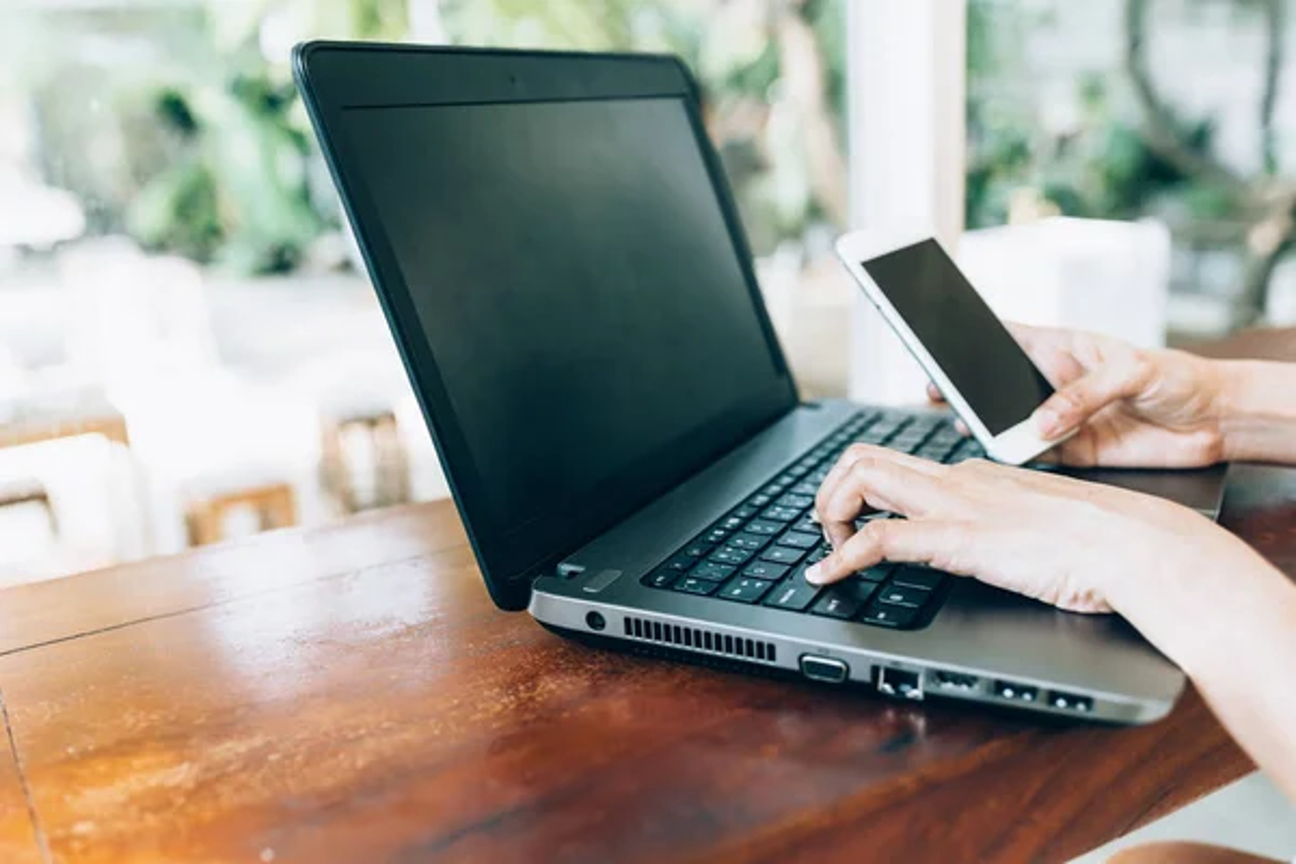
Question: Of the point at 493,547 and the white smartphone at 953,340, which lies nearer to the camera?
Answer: point at 493,547

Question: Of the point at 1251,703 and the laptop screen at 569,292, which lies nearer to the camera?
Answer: point at 1251,703

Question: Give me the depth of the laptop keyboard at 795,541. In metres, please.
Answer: 0.72

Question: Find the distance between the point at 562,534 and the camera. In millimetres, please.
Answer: 728

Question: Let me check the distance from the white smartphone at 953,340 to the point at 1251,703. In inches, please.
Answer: 10

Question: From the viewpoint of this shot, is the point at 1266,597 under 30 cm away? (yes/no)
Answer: no

